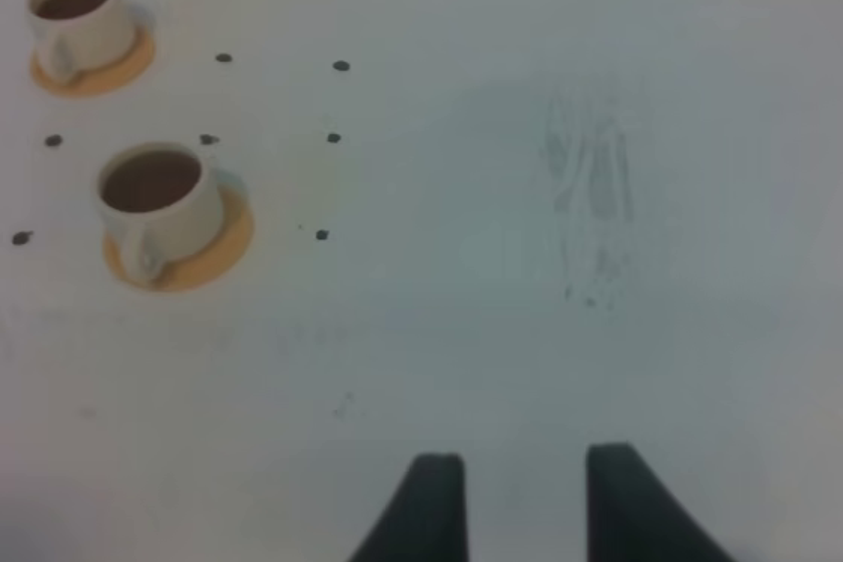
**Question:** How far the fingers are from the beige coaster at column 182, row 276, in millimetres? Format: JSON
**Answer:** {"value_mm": 360}

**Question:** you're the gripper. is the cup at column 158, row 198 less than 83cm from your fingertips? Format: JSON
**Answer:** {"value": true}

